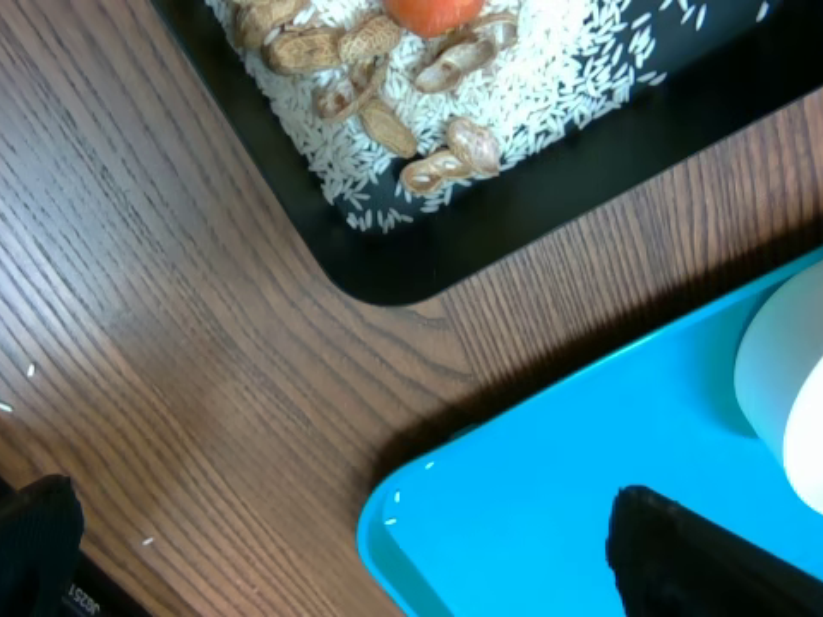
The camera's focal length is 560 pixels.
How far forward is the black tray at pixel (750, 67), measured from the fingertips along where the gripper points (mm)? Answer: 118 mm
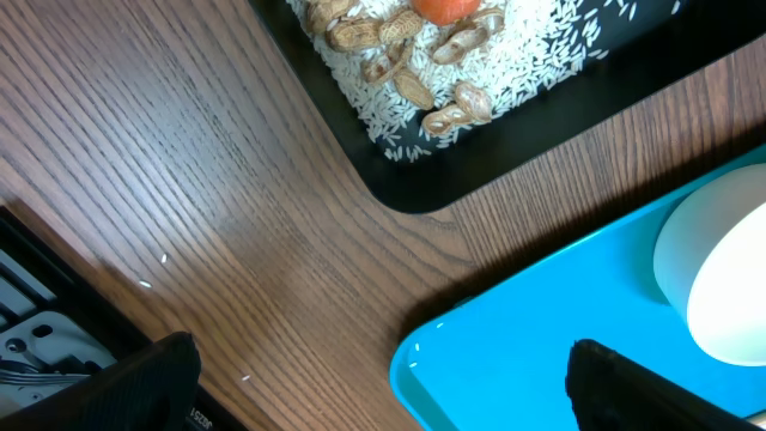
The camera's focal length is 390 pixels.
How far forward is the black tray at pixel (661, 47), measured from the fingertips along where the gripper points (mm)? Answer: 119 mm
